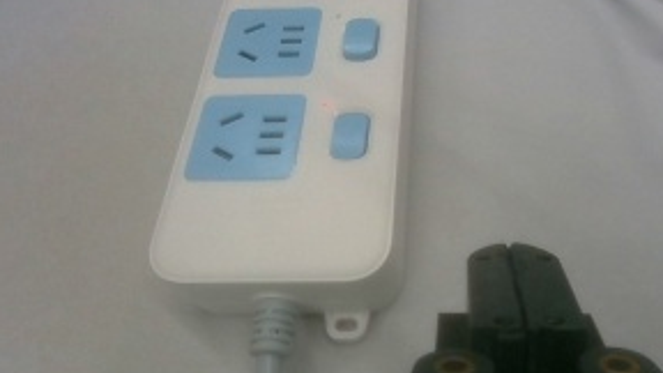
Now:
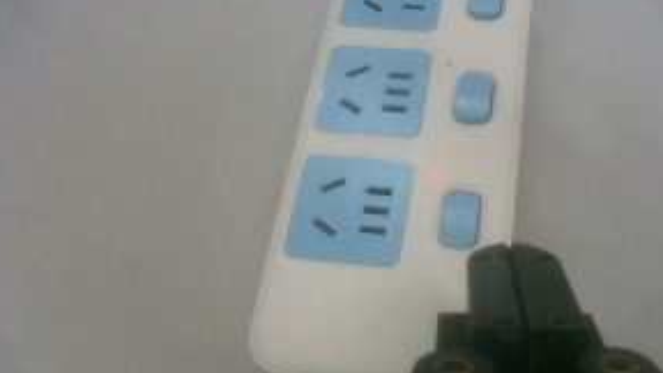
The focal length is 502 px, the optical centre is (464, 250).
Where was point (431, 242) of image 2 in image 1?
[324, 156]
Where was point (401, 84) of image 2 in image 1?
[294, 34]
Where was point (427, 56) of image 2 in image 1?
[317, 11]
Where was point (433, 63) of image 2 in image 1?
[323, 16]
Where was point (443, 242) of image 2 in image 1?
[335, 155]
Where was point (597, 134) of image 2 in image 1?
[487, 78]
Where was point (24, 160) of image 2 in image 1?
out of view
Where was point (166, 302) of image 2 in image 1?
[79, 258]
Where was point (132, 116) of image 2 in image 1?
[47, 102]
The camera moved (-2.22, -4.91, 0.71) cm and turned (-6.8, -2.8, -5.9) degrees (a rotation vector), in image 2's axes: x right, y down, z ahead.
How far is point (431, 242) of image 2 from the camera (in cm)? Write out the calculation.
Same point in image 1: (324, 156)
Lens distortion: small
Corrected for the turn = (324, 156) rotated by (6.8, 2.8, 5.9) degrees = (360, 81)
Shift in y = 81 − 242 = -161 px
Pixels from centre = 81 − 250 = -169 px
Depth = (focal length × move down − pixels from centre × move ahead) / shift = (502 × (-4.91) − (-169) × 0.71) / (-161) = (-2464.82 − (-119.99)) / (-161) = -2344.83 / (-161) = 14.6 cm
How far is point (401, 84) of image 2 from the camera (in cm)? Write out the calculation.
Same point in image 1: (294, 34)
Lens distortion: small
Corrected for the turn = (294, 34) rotated by (6.8, 2.8, 5.9) degrees = (338, -53)
Shift in y = -53 − 84 = -137 px
Pixels from centre = -53 − 250 = -303 px
Depth = (focal length × move down − pixels from centre × move ahead) / shift = (502 × (-4.91) − (-303) × 0.71) / (-137) = (-2464.82 − (-215.13)) / (-137) = -2249.69 / (-137) = 16.4 cm
